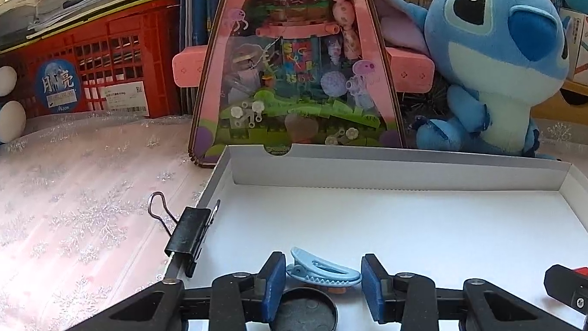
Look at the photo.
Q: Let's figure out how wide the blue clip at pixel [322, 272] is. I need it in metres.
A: 0.014 m.
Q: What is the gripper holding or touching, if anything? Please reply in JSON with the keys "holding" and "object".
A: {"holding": true, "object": "light blue clip"}
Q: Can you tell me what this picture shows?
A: A black robotic gripper with blue fingertips works over a shallow white box on a pale pink snowflake-patterned cloth, with a blue plush toy, a pink-framed case of small colourful items and a red plastic basket behind it.
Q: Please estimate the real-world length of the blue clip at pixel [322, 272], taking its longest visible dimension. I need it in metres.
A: 0.033 m.
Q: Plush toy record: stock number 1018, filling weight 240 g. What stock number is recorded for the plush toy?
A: Stock number 1018
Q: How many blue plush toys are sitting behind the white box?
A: There is one blue plush toy.
